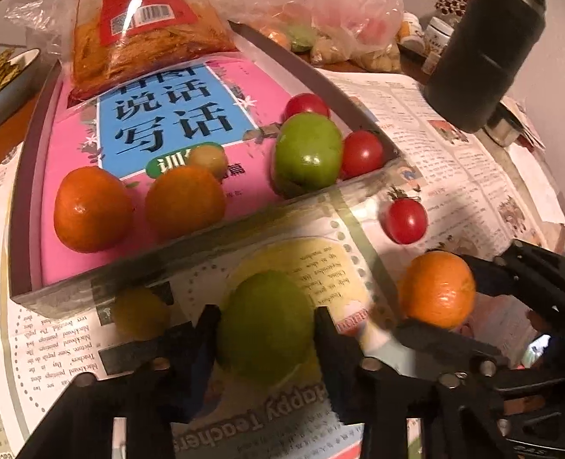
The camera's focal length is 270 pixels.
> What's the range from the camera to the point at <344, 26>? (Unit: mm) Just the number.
252
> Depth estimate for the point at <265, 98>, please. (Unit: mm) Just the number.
208
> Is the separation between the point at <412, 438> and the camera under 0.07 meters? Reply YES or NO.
NO.
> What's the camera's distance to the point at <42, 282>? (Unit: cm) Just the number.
9.9
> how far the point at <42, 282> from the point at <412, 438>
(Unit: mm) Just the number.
222
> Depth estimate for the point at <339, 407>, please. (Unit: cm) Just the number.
6.8
